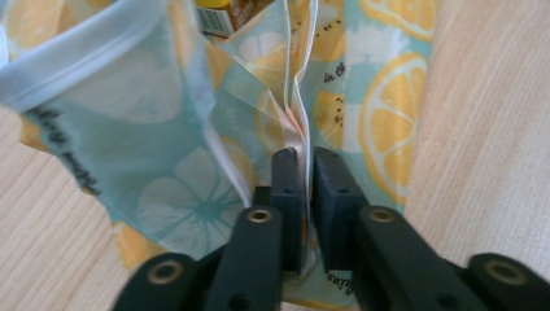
The camera is separated from pixel [505, 143] by 129 mm.
The camera sees pixel [454, 187] at a depth of 126 mm.
Pixel [71, 228] sits 146 mm from the camera.
The camera is separated from pixel [470, 193] by 125 mm.
From the lens, pixel [549, 160] is about 124 mm away.
Pixel [450, 36] lies at a distance from pixel [454, 187] of about 83 mm.
The distance from pixel [470, 193] to pixel [549, 160] is 38 mm.
From the lens, pixel [450, 36] is about 150 mm away.
